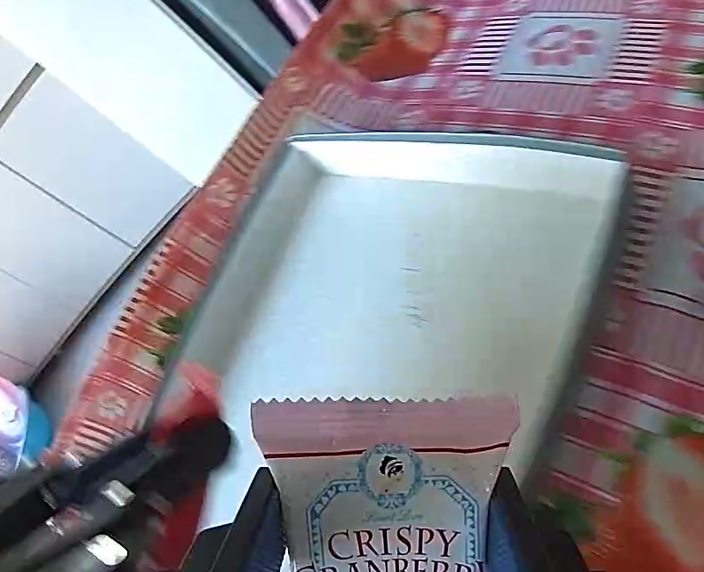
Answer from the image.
**Question:** Point 204,161 closer than 200cm to the lens? Write 1 for yes and 0 for no.
**Answer:** 1

**Question:** The pink crinkle-edged cranberry nougat packet @ 392,543 closer than 20cm to the lens? Write 1 for yes and 0 for no.
**Answer:** 1

**Question:** Point 508,535 closer than 7cm to the lens? Write 1 for yes and 0 for no.
**Answer:** 0

